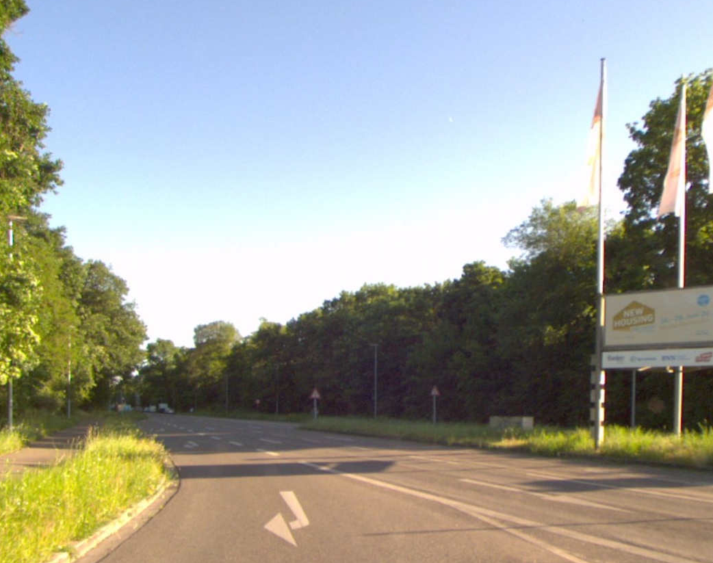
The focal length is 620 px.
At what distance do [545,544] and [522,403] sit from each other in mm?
39387

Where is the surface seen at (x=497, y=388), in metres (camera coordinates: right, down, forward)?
(11.37, 8.53, 48.54)

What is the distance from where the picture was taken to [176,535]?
814cm

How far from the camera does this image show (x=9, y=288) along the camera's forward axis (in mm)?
20293

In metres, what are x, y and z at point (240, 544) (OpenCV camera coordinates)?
(-1.50, 3.36, 7.59)

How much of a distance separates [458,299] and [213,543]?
61.6 metres

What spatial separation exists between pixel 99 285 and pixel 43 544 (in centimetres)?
8066

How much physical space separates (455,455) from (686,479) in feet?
26.2

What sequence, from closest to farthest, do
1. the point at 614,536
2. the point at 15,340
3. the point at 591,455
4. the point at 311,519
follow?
the point at 614,536, the point at 311,519, the point at 591,455, the point at 15,340

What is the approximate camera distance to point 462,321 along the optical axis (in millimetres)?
64251

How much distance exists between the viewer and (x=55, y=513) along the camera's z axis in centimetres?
778

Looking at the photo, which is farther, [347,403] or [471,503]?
[347,403]

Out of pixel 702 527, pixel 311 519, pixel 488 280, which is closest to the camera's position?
pixel 702 527

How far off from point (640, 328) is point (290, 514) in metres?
11.7

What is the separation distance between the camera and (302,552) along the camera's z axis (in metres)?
6.99

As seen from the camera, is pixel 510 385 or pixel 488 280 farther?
pixel 488 280

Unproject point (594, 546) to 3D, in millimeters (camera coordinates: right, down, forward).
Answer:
(2839, 3093, 6771)

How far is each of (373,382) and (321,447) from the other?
45.0 meters

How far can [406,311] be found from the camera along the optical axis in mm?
72417

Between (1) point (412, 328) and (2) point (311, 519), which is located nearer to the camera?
(2) point (311, 519)

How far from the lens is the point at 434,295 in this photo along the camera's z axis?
75118 mm

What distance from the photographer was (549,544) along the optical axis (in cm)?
694

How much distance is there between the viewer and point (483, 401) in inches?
1941
